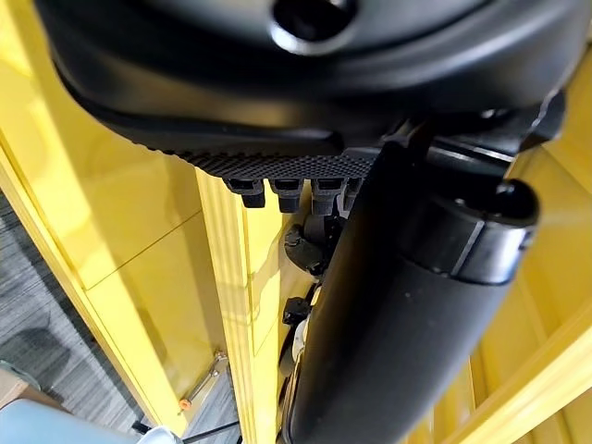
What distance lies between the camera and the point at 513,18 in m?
0.036

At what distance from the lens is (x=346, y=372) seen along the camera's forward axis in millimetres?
77

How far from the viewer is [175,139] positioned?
6.3 centimetres

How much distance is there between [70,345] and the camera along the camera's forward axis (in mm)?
756

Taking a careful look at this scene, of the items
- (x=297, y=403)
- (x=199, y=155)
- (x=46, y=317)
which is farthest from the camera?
(x=46, y=317)

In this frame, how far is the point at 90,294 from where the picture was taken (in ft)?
1.911

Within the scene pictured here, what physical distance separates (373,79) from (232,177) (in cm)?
6.3

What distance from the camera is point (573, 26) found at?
0.125 ft

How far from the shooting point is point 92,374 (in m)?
0.823

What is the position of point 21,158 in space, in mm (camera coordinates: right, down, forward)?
(-462, -122, 441)

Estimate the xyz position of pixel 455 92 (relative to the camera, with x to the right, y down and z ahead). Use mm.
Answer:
(23, -23, 45)

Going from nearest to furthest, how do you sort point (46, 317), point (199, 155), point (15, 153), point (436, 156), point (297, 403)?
1. point (436, 156)
2. point (199, 155)
3. point (297, 403)
4. point (15, 153)
5. point (46, 317)

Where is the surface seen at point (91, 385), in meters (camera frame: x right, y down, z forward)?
(-0.649, 0.447, 0.826)

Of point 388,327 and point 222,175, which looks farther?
point 222,175

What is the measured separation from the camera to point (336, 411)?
0.085 m

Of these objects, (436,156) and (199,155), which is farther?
(199,155)

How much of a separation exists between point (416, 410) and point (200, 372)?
107.2 cm

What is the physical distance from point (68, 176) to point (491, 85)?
0.672 metres

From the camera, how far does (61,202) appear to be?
0.512m

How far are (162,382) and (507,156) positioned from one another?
99.8 cm

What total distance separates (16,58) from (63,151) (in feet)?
0.486

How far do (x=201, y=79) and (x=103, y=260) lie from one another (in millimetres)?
710

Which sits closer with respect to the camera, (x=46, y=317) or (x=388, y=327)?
(x=388, y=327)
